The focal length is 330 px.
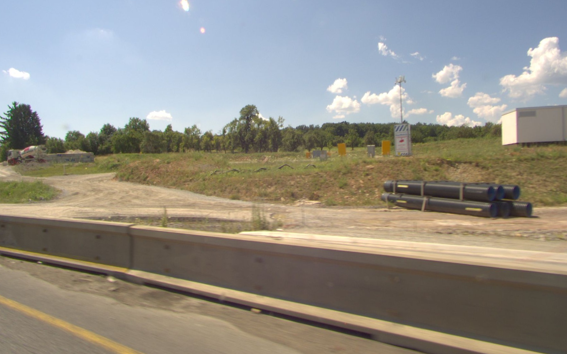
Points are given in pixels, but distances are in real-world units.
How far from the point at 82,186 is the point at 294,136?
2232 inches

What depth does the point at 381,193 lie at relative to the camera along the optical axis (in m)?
21.9

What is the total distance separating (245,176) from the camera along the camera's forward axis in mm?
26732

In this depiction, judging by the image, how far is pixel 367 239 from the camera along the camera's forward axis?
8487 mm

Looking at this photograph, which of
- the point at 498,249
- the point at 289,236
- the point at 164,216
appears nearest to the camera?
the point at 498,249

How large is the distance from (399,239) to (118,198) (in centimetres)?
1962

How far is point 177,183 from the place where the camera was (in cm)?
2894

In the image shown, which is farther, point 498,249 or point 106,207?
point 106,207

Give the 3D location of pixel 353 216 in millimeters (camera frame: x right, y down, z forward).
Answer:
(3390, 1848, 16486)

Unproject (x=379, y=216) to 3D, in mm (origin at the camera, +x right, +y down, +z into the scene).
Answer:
(4681, 1840, 16514)

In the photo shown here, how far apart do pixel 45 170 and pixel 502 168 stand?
57567 millimetres

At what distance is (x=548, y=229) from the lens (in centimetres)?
1171

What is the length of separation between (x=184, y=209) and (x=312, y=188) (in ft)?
31.9

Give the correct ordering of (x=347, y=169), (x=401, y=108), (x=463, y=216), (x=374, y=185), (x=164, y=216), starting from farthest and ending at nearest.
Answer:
(x=401, y=108)
(x=347, y=169)
(x=374, y=185)
(x=463, y=216)
(x=164, y=216)

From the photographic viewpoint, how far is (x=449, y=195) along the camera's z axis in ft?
56.4

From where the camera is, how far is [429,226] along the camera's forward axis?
13.3 m

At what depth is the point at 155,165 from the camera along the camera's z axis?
32.6 m

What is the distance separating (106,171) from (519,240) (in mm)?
44487

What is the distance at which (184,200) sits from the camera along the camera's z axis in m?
21.6

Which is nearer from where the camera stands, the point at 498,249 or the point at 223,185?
the point at 498,249

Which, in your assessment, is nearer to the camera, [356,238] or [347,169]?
[356,238]

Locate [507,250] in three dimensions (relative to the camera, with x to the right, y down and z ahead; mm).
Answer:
(4865, 1528, 7428)

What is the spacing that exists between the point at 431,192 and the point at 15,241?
57.6 ft
